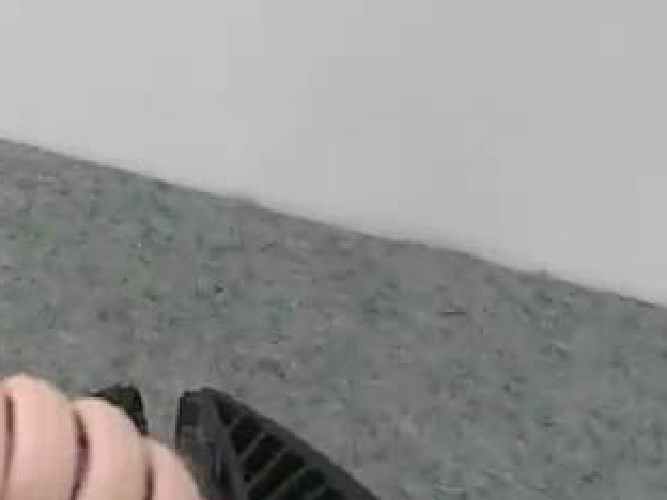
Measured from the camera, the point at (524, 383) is 15.4in away.
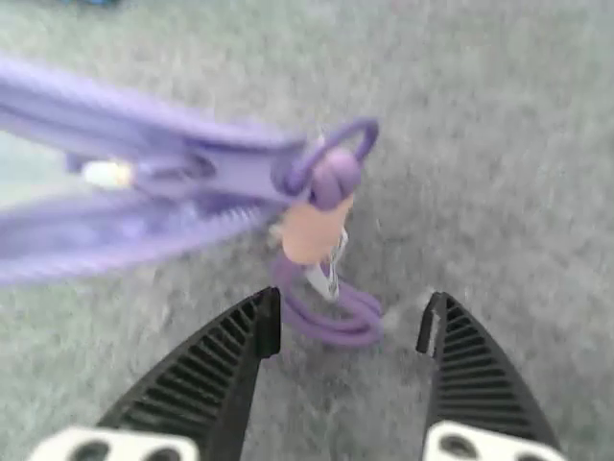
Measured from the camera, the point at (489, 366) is 3.8in away.
